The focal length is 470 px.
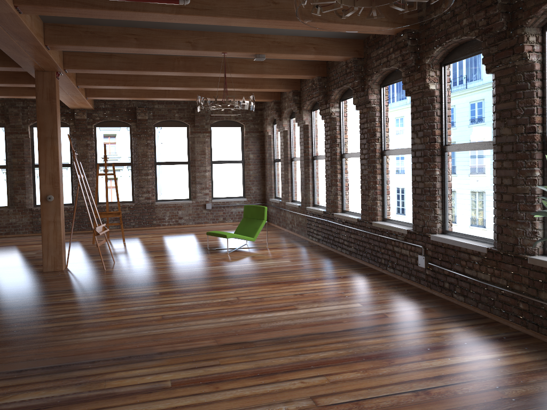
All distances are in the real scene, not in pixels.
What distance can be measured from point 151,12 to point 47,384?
3493mm

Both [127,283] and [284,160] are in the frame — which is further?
[284,160]

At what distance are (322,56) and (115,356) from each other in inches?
191

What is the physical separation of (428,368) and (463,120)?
2.85 meters

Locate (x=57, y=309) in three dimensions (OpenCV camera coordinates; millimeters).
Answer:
(-2419, 1414, 5297)

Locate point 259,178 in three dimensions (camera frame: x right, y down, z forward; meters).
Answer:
(-0.38, -0.13, 13.14)

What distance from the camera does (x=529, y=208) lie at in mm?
4210

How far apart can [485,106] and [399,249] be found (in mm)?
2243

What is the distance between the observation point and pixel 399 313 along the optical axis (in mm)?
4866

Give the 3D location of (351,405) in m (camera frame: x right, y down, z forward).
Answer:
(0.50, 1.42, 3.02)

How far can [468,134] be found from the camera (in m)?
5.18

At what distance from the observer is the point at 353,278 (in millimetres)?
6376

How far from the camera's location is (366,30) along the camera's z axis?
2.77 m

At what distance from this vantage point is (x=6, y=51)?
236 inches

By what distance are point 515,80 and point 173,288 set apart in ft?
14.9

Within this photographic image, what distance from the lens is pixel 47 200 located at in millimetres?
7270

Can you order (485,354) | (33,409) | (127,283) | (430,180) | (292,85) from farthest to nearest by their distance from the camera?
(292,85) → (127,283) → (430,180) → (485,354) → (33,409)

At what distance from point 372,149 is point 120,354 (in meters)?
4.56

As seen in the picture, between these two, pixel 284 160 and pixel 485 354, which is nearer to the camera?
pixel 485 354

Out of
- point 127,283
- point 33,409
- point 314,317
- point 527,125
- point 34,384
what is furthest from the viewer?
point 127,283

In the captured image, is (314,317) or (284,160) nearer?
(314,317)

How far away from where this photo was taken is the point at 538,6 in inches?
155

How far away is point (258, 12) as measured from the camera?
16.7 feet
